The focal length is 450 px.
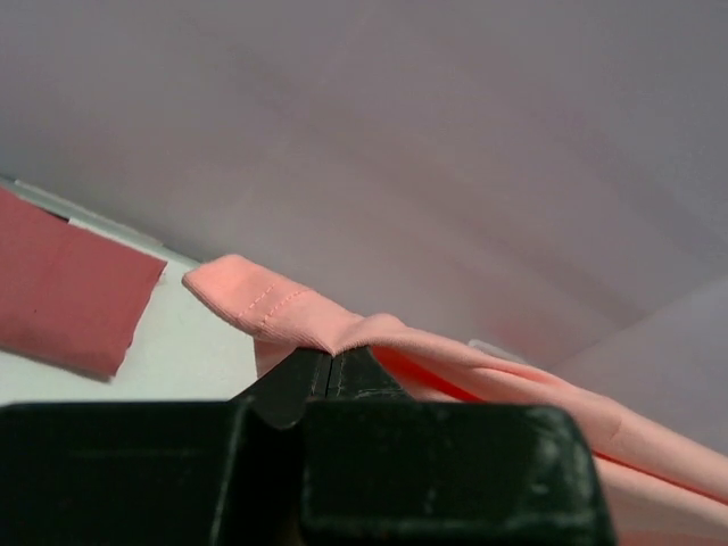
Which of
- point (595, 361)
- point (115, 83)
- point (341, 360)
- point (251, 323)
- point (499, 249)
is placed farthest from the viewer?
point (595, 361)

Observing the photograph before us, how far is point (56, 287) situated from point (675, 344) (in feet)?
3.506

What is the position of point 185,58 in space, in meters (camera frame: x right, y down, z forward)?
(-0.212, -0.274, 0.555)

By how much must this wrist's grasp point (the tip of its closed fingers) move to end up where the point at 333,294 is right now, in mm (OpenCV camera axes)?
(-37, 16, 728)

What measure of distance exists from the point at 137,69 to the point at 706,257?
98.5cm

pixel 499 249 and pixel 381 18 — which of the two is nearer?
pixel 381 18

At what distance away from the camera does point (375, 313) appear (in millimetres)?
919

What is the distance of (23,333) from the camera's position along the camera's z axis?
0.532 m

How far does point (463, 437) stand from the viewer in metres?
0.033

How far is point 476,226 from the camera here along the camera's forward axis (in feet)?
2.476

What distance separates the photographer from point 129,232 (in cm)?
74.9

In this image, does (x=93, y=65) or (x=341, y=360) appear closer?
(x=341, y=360)

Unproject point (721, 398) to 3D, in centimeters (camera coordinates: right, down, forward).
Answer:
(64.2, 21.3, 77.4)

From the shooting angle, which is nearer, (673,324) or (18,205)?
(18,205)

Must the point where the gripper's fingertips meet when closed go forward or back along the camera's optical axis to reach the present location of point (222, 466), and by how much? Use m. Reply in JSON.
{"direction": "back", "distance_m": 0.112}

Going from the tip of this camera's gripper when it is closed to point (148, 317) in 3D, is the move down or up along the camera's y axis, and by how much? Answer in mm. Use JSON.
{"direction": "down", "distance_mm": 45}

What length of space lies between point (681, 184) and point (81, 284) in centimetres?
90.5

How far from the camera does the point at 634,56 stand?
55.7cm

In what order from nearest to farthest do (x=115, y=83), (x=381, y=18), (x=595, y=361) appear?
(x=381, y=18), (x=115, y=83), (x=595, y=361)

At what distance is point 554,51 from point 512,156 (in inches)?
5.85

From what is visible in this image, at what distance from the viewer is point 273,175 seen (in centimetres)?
68.2

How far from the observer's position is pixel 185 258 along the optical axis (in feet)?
2.565

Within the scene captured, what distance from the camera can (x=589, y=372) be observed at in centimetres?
99.3

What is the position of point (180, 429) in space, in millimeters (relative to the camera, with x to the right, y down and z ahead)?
(-13, 11, 33)

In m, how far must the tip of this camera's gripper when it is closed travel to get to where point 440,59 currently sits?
0.515

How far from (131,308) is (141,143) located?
0.784 feet

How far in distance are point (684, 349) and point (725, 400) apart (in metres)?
0.113
